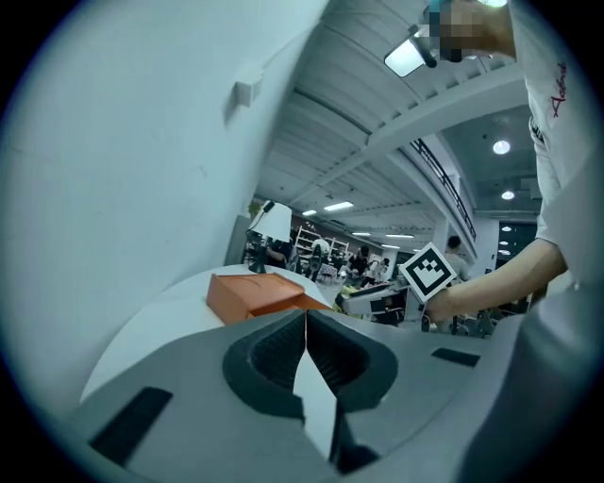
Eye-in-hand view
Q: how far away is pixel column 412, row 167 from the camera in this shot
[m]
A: 1.763 meters
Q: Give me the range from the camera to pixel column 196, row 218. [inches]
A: 14.7 inches
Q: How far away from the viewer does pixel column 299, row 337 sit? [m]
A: 0.091 meters
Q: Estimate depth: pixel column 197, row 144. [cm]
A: 23.2 centimeters
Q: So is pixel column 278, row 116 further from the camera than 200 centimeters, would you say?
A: no
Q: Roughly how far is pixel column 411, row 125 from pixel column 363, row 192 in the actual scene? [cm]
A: 226.1 centimeters
